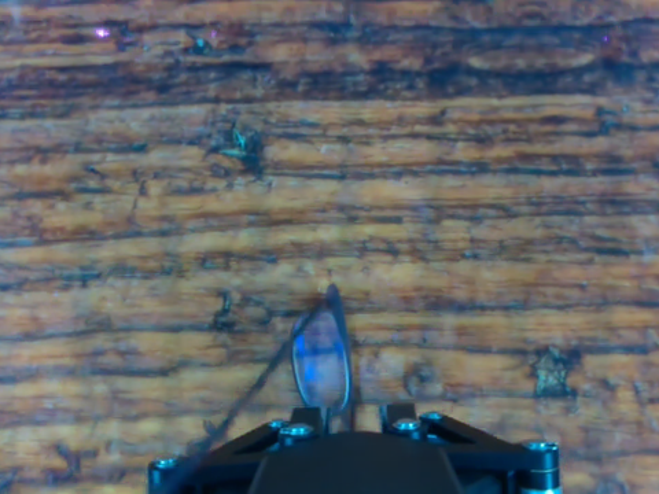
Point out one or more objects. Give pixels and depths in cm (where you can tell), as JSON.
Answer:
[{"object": "wooden table", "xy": [574, 206], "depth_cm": 27.2}, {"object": "glasses", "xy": [321, 364]}]

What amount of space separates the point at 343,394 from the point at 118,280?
117mm

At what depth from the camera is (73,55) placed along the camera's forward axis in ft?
0.912

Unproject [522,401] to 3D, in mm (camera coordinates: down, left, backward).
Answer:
(72, -90, -286)

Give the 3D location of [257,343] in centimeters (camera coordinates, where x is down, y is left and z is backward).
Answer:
(4.5, 3.4, -29.1)

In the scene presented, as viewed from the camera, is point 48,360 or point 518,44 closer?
point 518,44

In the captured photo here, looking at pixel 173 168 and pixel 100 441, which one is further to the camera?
pixel 100 441

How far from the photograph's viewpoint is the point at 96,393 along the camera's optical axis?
0.299 m

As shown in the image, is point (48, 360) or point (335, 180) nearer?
point (335, 180)

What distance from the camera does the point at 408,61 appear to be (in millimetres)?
268

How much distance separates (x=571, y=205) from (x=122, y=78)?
0.674 ft

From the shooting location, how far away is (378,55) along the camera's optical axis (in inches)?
10.58

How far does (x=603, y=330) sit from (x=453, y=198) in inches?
3.62

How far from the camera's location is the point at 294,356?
0.952 feet

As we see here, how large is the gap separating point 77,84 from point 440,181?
0.165 meters

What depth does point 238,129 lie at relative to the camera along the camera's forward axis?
278 mm

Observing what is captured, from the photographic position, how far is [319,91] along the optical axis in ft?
0.895

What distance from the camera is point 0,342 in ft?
0.980
